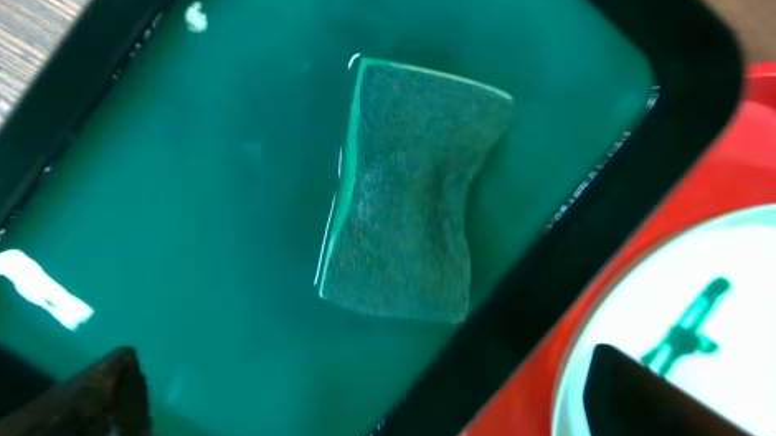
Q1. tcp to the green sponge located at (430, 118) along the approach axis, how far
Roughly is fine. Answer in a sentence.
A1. Projected onto the approach axis, the distance from the fingertips to the green sponge located at (430, 118) comes to 0.13 metres.

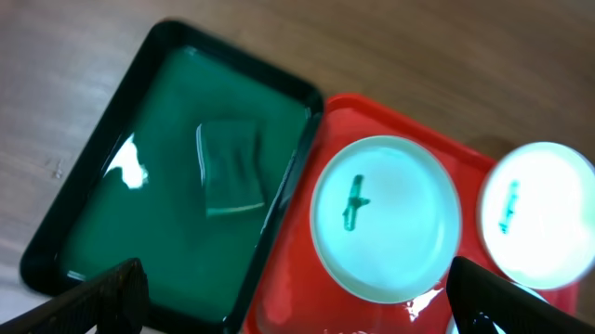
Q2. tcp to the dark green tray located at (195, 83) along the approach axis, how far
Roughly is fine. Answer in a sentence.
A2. Projected onto the approach axis, the distance from the fingertips to the dark green tray located at (195, 83) comes to 0.26 metres.

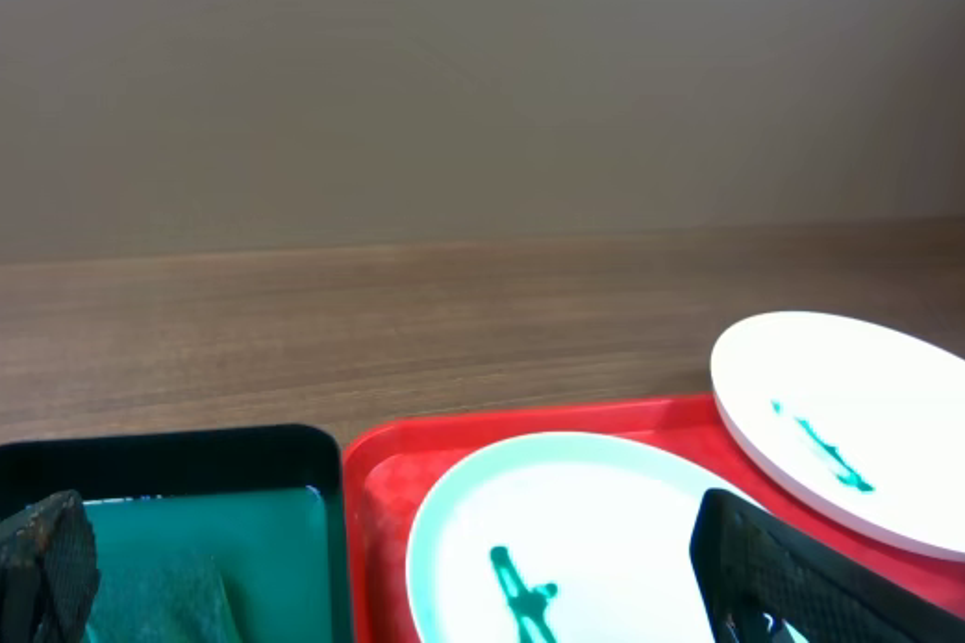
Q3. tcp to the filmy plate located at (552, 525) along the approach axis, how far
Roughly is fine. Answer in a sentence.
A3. Projected onto the approach axis, the distance from the fingertips to the filmy plate located at (552, 525) comes to 0.16 metres.

